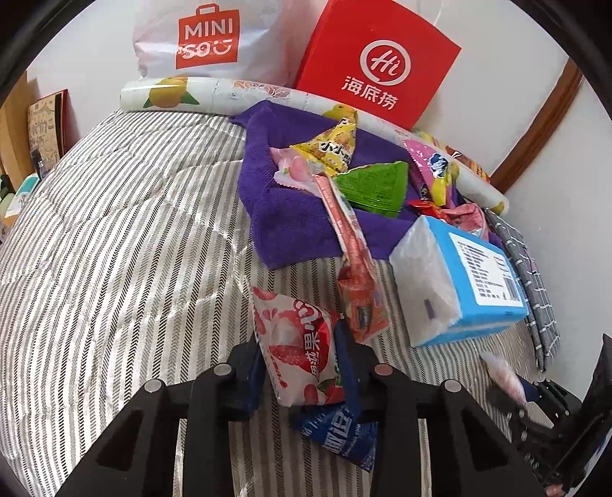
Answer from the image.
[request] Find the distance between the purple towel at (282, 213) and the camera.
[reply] About 5.7 in.
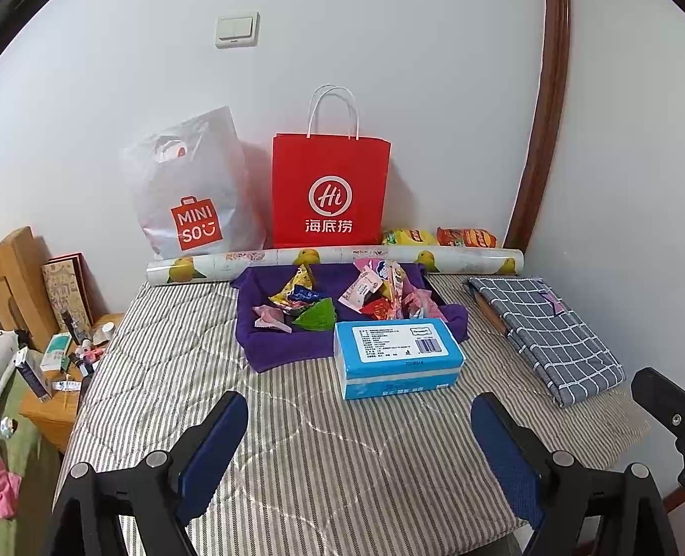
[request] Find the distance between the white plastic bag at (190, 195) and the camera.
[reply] About 19.9 in.
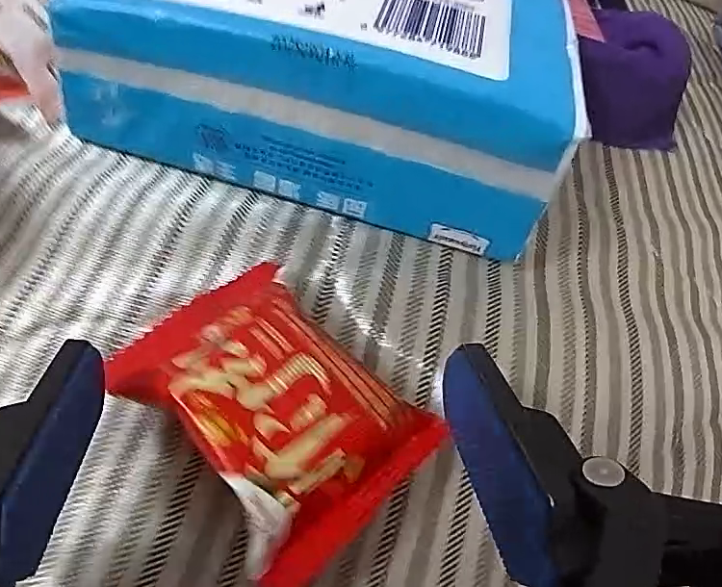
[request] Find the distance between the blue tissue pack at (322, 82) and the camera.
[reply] About 5.7 in.
